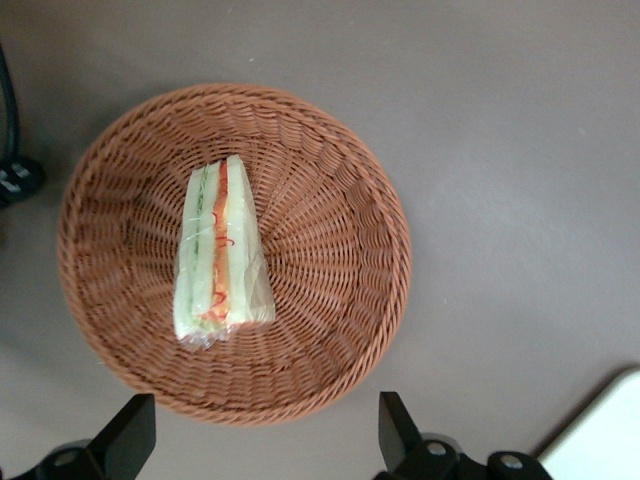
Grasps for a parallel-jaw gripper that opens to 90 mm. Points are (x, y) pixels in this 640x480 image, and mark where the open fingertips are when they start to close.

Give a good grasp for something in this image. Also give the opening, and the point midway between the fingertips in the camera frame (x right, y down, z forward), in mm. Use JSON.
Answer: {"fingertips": [[166, 298], [269, 281]], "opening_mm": 77, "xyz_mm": [-76, 33, 279]}

